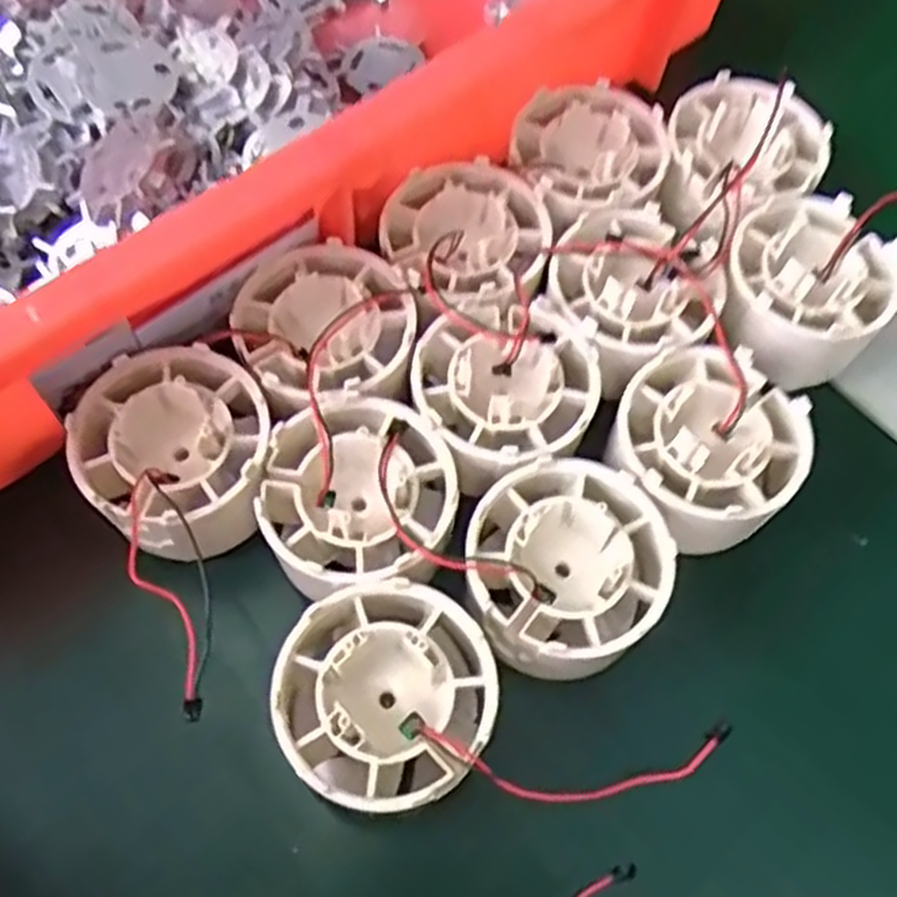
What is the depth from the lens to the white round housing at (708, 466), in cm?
24.7
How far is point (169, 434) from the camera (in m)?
0.222
